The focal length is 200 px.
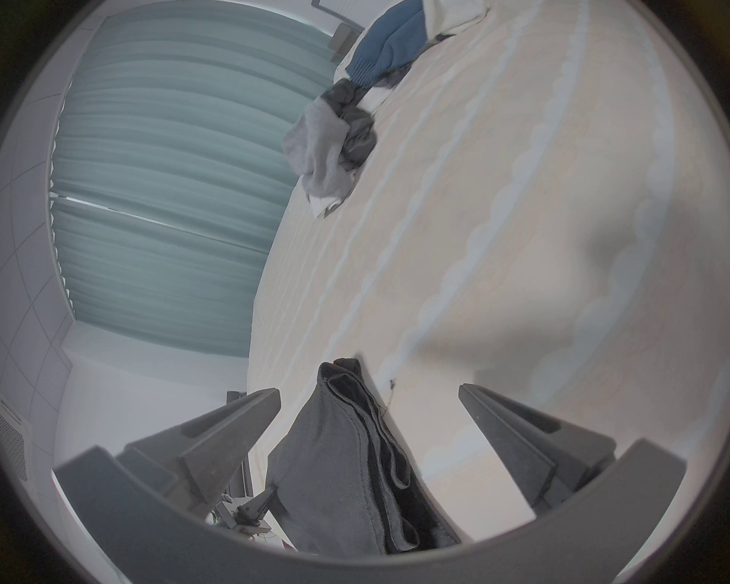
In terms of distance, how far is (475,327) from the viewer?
0.334 feet

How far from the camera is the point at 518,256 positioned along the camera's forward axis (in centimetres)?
8.8

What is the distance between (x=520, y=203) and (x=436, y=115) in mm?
154

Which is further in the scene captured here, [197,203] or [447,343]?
[197,203]

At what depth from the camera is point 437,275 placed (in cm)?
13.1

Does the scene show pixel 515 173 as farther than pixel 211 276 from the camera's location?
No

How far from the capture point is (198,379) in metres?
1.759

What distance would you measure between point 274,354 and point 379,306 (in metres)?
0.428

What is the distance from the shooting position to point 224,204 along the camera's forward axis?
3.879 feet

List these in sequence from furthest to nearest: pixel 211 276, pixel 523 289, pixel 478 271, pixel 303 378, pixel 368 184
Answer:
pixel 211 276 → pixel 303 378 → pixel 368 184 → pixel 478 271 → pixel 523 289

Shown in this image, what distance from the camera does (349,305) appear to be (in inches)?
8.48

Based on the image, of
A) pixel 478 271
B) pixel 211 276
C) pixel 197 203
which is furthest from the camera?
pixel 211 276

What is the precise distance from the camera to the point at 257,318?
3.351 ft

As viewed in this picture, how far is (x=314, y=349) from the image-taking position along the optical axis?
0.890 feet

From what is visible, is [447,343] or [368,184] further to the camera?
[368,184]

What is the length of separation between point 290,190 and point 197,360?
2259mm

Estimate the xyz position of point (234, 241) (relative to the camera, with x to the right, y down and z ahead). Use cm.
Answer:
(-105.1, -41.1, 138.3)

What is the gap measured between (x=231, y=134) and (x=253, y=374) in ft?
4.792

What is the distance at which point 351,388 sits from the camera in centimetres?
16.6

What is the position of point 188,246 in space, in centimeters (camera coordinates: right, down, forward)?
(-143.3, -37.5, 124.2)

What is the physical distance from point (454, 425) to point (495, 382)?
0.036 meters

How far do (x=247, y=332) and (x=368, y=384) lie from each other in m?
2.315

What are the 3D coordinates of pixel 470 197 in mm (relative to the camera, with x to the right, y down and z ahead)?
(72, -65, 118)
